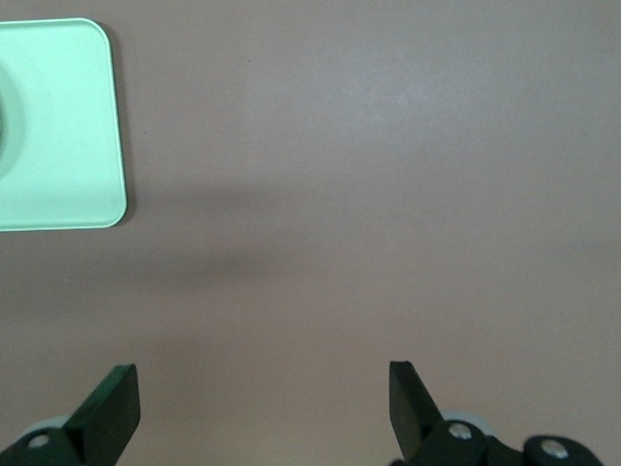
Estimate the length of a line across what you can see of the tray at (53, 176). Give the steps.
Actual size ≈ 26.8 cm
Edge pixels: (24, 21), (32, 229)
Size in the image = √((32 - 24)² + (229 - 21)²) = 208 px
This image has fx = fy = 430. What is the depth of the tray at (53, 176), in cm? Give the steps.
Depth = focal length × actual size / size in the image = 430 × 26.8 / 208 = 55.4 cm
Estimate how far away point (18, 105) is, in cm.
55.2
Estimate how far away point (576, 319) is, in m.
0.582
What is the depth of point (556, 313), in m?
0.582
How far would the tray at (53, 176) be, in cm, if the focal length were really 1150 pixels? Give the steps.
Depth = focal length × actual size / size in the image = 1150 × 26.8 / 208 = 148.2 cm
